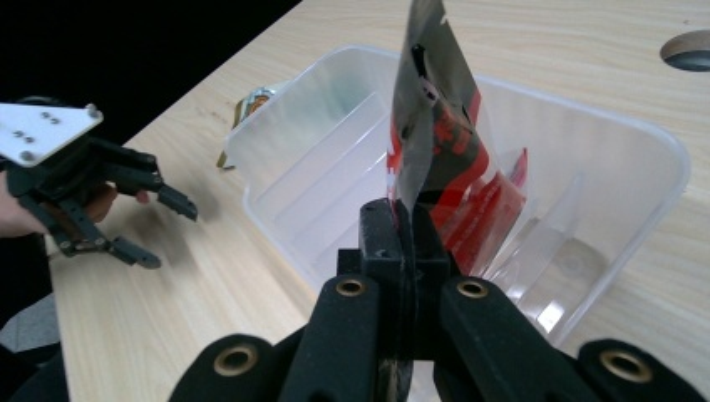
**Question:** Looking at this photo, what's the depth of the spot at (349, 76)? Answer in centimeters.
**Answer:** Close to 29 cm.

**Question:** please estimate depth for the spot at (295, 240)
Answer in centimeters.
**Answer:** The depth is 24 cm.

**Question:** Is the spot at (223, 74) nearer to the camera than the spot at (303, 183), or the other way round?
**Answer:** The spot at (303, 183) sits closer.

**Question:** Based on this photo, what's the distance between the spot at (295, 240) and the spot at (349, 76)? Answer in centimeters.
**Answer:** Straight line: 14 cm.

**Question:** If you measured straight from the spot at (223, 74) to the spot at (303, 183) with a ruler, what would you get? Answer in centimeters.
**Answer:** Best guess: 39 cm.

**Question:** Now find how far the spot at (618, 108) is from the spot at (257, 282). Answer in centimeters.
**Answer:** Somewhere around 30 cm.

**Question:** Looking at this photo, is the spot at (201, 220) or the spot at (618, 108) farther from where the picture was taken?
**Answer:** The spot at (201, 220), I'd say.

